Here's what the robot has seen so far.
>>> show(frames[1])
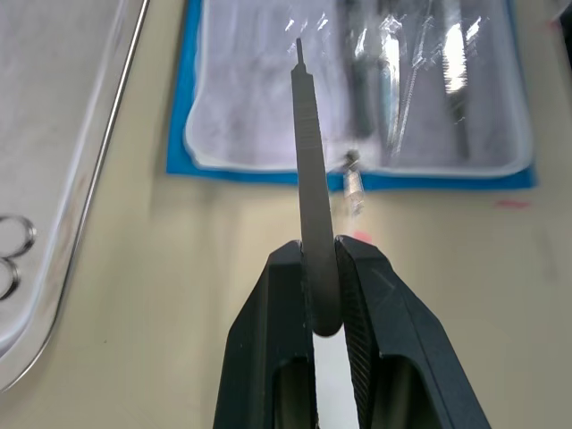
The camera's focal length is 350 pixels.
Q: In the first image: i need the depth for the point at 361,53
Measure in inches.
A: 7.5 inches
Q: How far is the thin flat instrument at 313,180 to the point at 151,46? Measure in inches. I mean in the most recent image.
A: 6.3 inches
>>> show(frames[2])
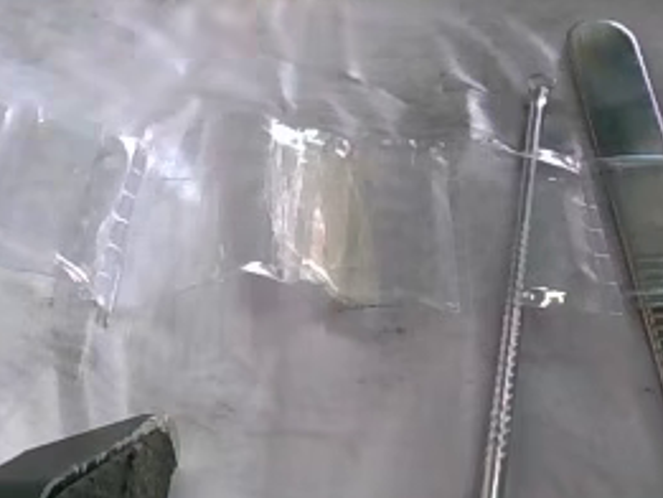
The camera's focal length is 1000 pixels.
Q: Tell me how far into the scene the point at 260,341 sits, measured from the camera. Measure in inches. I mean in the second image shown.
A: 4.4 inches
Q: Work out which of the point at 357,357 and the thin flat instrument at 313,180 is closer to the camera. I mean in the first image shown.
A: the point at 357,357
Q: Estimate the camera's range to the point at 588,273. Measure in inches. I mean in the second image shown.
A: 4.5 inches
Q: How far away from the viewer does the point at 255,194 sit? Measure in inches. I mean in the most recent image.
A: 5.2 inches
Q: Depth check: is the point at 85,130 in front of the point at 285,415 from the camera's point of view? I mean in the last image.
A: no
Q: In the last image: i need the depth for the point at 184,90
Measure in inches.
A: 5.9 inches
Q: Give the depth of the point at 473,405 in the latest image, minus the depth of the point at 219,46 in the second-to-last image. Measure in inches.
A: -3.2 inches
